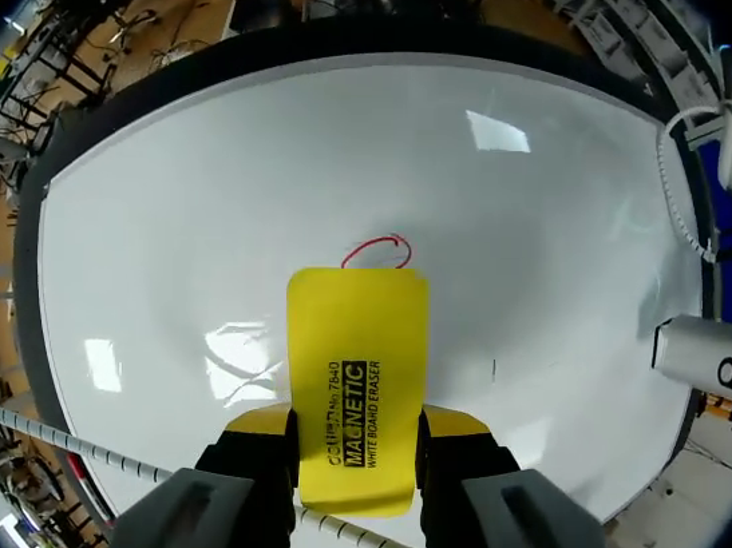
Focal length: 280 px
Guess how far the spot at pixel (332, 293) is from the lens.
[a] 5.9 in
[b] 3.5 in
Answer: [b]
Does the eraser seen at (356, 372) lie farther from the camera than the spot at pixel (185, 286)?
[a] Yes
[b] No
Answer: [b]
depth of the spot at pixel (537, 219)
[a] 6.8 in
[b] 10.1 in
Answer: [a]
Can you tell how far the spot at pixel (531, 98) is from the camera?
[a] 1.1 in
[b] 3.8 in
[c] 7.0 in
[d] 2.1 in
Answer: [c]
Could you check if the spot at pixel (225, 215) is closer to the camera than 2.8 in?
[a] No
[b] Yes
Answer: [a]
